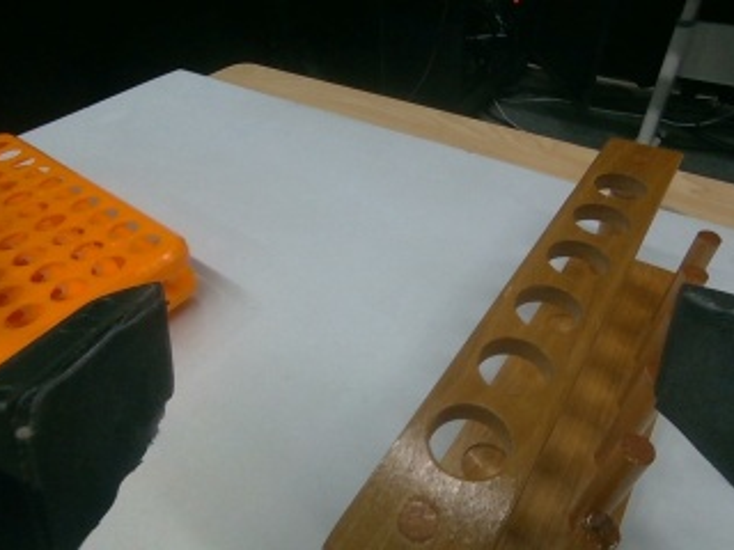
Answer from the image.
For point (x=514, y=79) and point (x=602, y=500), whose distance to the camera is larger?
point (x=514, y=79)
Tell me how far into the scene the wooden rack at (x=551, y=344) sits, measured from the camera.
approx. 15.9 cm
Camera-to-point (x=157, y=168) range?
approx. 43.1 cm
